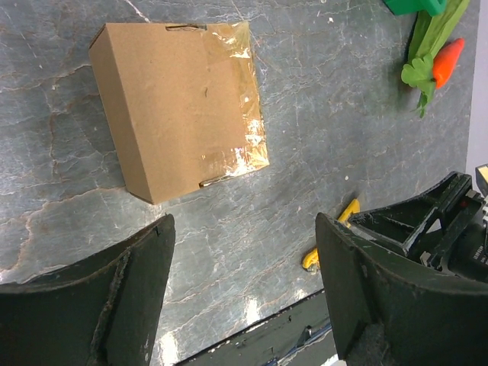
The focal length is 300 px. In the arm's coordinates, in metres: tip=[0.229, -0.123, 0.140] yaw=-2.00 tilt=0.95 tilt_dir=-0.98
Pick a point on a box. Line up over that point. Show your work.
Box: pixel (177, 83)
Going straight down, the gripper lands at: (153, 194)
Gap right in the image ~ -0.004 m
Gap up in the image ~ 0.081 m
Image right, in the arm's axes = (cos(yaw), sin(yaw)) = (cos(-2.00), sin(-2.00)) = (-0.416, -0.909)
Image up, in the arm's axes = (-sin(yaw), cos(yaw)) = (0.909, -0.416)
Move = gap right * image right + gap up * image up = -0.004 * (-0.416, -0.909) + 0.081 * (0.909, -0.416) = (0.075, -0.030) m
Target = tip + move = (0.229, -0.123) + (0.075, -0.030) = (0.304, -0.153) m
Length of the move = sqrt(0.075**2 + (-0.030)**2) = 0.081 m
Already lined up (within 0.02 m)? 0.081 >= 0.02, so no
